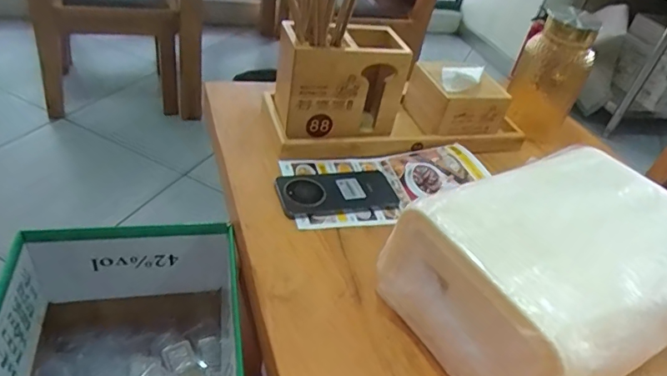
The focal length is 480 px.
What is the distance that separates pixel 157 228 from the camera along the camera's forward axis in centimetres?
60.8

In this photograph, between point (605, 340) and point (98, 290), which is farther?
point (98, 290)

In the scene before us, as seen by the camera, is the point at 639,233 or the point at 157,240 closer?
the point at 639,233

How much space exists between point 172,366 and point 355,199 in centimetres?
35.9

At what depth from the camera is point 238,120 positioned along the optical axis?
29.54 inches

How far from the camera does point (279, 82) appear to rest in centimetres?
72.6

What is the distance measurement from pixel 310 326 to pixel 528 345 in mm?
209

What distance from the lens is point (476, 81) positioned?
729 millimetres

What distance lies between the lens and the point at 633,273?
1.404ft

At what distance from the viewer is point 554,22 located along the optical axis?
778 millimetres

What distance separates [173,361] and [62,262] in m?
0.213

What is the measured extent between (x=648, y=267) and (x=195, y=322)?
0.576 metres

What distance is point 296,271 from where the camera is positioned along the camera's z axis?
531 millimetres

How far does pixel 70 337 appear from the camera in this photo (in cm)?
65.9

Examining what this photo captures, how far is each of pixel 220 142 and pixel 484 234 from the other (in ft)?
1.338

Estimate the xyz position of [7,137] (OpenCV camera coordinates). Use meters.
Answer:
(-1.024, -0.160, 1.525)

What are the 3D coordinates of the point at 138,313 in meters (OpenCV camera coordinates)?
(-0.277, 0.178, 0.687)

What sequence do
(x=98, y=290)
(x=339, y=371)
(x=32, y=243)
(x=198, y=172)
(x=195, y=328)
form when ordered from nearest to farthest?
(x=339, y=371), (x=32, y=243), (x=98, y=290), (x=195, y=328), (x=198, y=172)

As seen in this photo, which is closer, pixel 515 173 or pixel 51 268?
pixel 515 173

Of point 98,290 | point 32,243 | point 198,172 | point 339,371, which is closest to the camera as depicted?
point 339,371

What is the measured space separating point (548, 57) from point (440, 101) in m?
0.222

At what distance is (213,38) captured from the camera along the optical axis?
248.3 centimetres

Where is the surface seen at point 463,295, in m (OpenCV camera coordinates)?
(0.113, 0.094, 0.420)
